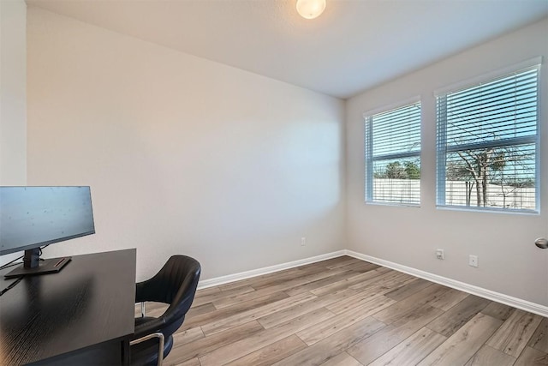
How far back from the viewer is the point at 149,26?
219 centimetres

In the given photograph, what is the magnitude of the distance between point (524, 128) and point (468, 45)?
1.04 m

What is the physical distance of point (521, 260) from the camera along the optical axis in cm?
223

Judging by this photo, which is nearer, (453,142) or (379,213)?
(453,142)

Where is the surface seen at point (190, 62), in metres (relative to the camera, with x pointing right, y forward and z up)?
(-0.97, 2.65, 1.40)

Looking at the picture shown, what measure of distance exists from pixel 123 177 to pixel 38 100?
2.92 feet

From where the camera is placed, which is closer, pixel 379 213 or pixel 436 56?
pixel 436 56

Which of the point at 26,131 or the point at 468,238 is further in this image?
the point at 468,238

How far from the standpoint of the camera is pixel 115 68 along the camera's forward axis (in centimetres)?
227

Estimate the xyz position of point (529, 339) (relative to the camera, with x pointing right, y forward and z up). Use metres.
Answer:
(1.98, 1.77, -1.21)

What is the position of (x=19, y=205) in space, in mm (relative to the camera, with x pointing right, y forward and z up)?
(-1306, 1175, -114)

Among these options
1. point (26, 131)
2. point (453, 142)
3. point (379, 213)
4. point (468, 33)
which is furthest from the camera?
point (379, 213)

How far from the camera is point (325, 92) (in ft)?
12.1

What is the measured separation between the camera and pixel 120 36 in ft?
7.55

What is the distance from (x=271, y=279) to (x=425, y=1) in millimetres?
3215

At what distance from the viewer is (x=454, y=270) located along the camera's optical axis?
106 inches

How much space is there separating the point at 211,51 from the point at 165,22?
540 mm

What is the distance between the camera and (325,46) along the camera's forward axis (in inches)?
98.6

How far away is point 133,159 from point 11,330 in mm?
1835

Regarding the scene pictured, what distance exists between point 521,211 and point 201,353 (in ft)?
10.3

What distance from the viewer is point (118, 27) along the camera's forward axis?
7.24 ft

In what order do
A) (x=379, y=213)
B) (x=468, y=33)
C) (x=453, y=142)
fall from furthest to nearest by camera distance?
(x=379, y=213), (x=453, y=142), (x=468, y=33)

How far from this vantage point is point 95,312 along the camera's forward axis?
2.87 feet
